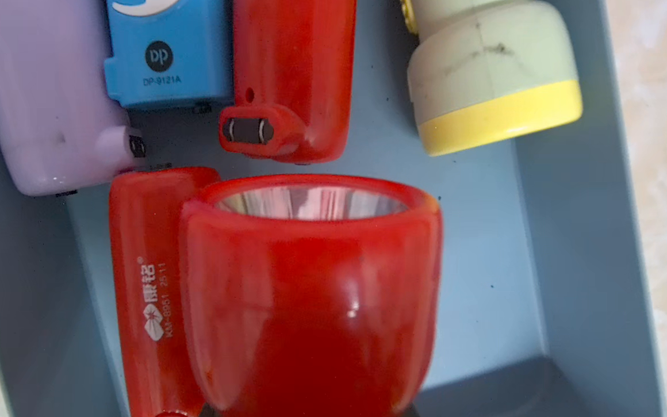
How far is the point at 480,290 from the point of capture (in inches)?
5.95

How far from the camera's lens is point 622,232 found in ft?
0.390

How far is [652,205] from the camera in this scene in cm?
15.7

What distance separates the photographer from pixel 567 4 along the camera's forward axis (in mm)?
119

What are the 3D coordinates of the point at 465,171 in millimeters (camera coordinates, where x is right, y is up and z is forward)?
(47, 13, 145)

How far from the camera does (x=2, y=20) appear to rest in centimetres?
9.2

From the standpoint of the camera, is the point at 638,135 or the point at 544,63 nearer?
the point at 544,63

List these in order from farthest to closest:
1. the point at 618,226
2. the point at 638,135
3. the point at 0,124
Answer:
1. the point at 638,135
2. the point at 618,226
3. the point at 0,124

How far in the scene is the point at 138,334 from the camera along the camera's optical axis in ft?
0.330

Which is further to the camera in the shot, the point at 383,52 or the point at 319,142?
the point at 383,52

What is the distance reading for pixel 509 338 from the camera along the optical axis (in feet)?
0.510

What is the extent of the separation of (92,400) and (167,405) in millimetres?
45

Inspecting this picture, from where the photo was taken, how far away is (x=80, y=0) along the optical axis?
98 mm

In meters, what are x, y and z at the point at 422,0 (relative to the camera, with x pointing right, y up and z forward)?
(0.026, 0.057, 0.116)

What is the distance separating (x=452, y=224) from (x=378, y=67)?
0.059m

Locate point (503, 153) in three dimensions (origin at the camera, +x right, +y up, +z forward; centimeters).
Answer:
(6.1, 1.9, 14.7)

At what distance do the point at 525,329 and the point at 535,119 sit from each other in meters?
0.086

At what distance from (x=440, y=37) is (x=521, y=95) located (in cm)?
2.7

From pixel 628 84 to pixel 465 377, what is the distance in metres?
0.117

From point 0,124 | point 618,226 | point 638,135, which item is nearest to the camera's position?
point 0,124

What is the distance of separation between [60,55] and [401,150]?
10.8 centimetres

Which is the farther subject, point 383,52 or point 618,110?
point 383,52

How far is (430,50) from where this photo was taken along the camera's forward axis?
0.373 ft
